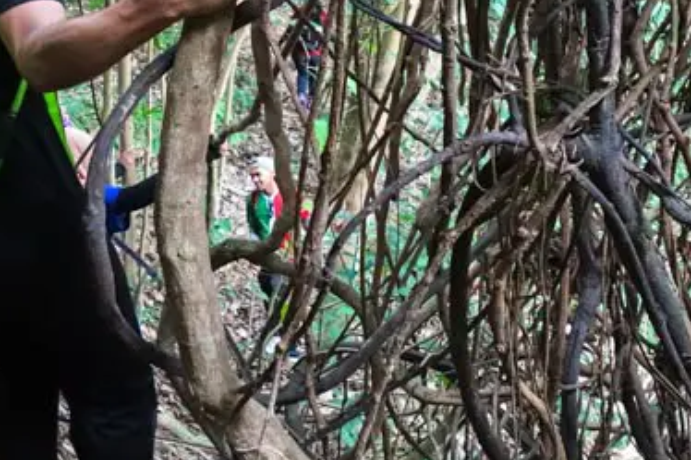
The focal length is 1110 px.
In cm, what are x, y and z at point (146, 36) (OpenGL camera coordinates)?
(-26, 25, -142)

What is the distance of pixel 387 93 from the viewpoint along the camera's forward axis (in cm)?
150

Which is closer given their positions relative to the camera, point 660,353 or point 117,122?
point 117,122

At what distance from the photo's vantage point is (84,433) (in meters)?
1.89

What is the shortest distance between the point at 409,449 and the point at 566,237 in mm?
1438

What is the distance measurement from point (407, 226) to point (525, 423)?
11.0 feet

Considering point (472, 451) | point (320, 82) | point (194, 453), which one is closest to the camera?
point (320, 82)

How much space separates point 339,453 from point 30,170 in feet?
2.97

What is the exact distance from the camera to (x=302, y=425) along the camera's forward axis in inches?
89.7

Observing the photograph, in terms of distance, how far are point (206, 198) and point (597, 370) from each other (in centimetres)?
67

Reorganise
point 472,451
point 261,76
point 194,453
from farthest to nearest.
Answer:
point 194,453 > point 472,451 > point 261,76

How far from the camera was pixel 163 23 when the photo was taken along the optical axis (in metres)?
1.37

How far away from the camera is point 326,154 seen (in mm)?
1124

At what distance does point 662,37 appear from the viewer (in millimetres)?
1839

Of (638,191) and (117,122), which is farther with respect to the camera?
(638,191)

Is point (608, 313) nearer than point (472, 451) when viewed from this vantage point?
Yes

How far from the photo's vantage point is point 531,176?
1.47m

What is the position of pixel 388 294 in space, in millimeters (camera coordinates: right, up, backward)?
(59, -90, -1599)

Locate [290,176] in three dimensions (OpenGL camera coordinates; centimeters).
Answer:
(-7, 7, -152)

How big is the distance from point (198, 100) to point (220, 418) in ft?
1.32

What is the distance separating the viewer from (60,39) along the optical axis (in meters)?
1.51

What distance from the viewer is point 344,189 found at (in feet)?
4.18

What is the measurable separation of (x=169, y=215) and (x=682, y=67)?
0.79 meters
